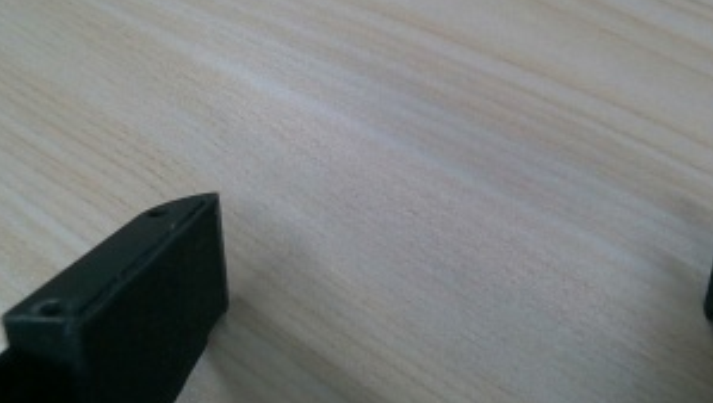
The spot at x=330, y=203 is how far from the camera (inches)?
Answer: 4.4
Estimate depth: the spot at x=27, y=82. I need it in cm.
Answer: 13.4
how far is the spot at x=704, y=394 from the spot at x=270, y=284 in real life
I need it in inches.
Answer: 3.3
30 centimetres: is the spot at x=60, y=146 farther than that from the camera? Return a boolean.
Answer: false
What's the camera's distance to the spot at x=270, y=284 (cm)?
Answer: 10.7
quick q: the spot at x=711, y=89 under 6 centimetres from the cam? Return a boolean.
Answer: false
